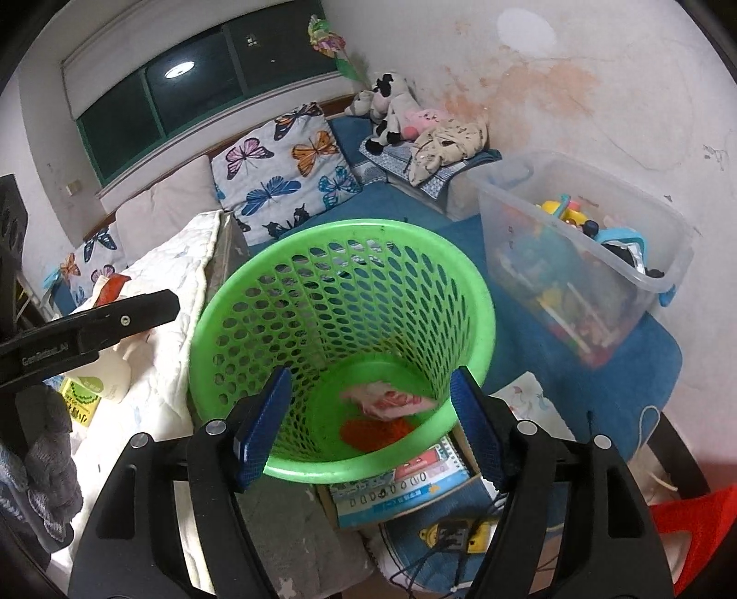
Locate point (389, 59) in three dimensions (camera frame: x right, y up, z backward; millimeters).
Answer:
(90, 1152, -1017)

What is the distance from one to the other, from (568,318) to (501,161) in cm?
38.2

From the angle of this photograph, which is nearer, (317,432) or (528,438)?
(528,438)

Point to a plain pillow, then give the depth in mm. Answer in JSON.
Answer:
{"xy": [166, 208], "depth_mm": 962}

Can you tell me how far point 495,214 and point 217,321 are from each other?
504 millimetres

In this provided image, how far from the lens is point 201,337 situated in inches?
9.29

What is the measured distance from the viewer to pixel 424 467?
33.8 cm

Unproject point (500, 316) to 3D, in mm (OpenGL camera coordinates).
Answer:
(267, -40, -542)

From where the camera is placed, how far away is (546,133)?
21.85 inches

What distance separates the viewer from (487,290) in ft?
0.706

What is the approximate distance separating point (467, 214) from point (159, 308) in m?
0.863

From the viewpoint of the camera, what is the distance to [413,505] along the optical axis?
291 mm

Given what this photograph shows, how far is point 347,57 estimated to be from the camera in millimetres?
1347

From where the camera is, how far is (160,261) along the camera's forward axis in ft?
1.496

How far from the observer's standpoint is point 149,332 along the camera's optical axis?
28.3 centimetres

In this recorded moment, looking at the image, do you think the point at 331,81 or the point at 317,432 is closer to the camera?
the point at 317,432

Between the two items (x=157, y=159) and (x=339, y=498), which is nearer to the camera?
(x=339, y=498)

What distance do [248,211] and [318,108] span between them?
54.7 cm
